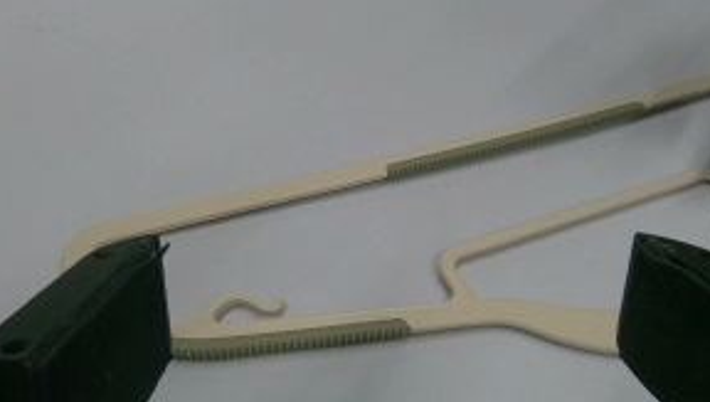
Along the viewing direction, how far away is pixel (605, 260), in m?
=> 0.219 m
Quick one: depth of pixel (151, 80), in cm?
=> 28.1 cm
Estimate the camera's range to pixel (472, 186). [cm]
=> 24.3 cm
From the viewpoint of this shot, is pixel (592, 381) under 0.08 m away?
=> no
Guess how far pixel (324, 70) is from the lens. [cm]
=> 29.8 cm
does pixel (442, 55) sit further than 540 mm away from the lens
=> no
